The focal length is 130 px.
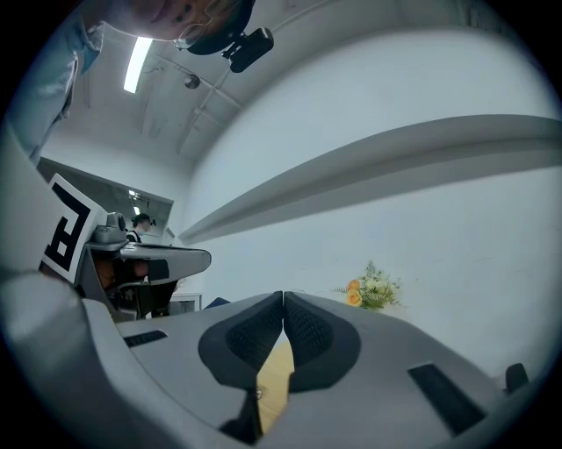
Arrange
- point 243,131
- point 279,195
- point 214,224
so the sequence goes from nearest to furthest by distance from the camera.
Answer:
point 279,195, point 243,131, point 214,224

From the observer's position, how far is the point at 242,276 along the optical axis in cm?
88.7

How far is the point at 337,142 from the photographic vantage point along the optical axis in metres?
0.443

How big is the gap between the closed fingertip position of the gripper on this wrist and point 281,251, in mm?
626

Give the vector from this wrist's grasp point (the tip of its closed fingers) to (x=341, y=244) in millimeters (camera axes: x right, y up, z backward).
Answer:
(259, -29, -429)

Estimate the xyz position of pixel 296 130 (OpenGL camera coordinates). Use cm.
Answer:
(7.6, 50.2, -61.3)

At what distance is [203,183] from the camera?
1.574 meters

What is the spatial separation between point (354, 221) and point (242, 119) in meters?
1.661

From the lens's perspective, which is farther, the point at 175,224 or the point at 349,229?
the point at 175,224

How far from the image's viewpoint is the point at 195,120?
1.816 m

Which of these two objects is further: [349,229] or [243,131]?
[243,131]

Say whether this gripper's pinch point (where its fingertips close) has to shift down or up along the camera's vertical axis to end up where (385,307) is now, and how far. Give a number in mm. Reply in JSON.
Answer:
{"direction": "down", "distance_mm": 243}

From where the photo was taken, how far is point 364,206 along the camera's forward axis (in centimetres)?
50.6

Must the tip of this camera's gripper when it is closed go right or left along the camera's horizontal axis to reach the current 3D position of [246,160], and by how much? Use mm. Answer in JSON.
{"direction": "left", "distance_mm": 251}

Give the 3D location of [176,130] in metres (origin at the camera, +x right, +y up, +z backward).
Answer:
(-2.288, 2.071, -2.070)

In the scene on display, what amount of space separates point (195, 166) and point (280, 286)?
132.48 inches

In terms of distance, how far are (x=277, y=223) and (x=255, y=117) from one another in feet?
3.555

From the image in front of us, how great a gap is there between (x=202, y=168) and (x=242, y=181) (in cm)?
168.0

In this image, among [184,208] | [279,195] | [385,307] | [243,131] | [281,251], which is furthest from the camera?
[184,208]

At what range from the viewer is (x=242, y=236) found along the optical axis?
1.001 metres

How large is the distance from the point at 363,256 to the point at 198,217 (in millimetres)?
1563

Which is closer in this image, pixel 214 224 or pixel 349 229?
pixel 349 229

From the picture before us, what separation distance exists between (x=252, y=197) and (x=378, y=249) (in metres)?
0.744

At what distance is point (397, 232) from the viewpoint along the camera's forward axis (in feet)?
1.325

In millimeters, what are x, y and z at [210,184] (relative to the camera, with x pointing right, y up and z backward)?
(-786, 444, -1322)

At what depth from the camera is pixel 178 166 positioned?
247.2 centimetres

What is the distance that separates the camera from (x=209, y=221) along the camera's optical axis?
1321 millimetres
